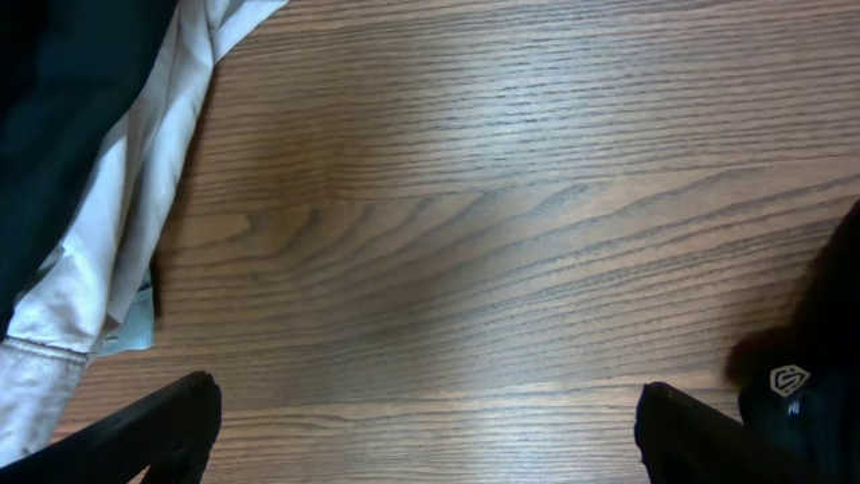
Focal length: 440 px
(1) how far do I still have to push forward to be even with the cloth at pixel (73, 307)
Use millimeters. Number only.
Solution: 65
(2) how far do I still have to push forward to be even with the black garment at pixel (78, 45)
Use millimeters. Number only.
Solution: 86
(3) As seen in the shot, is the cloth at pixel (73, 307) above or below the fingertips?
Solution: above
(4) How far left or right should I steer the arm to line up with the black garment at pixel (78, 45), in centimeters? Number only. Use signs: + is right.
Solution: -11.6
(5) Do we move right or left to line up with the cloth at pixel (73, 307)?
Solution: left
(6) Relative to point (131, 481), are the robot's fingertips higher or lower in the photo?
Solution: higher
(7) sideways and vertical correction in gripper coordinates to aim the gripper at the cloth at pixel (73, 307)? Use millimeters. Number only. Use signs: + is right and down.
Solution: -135, 21
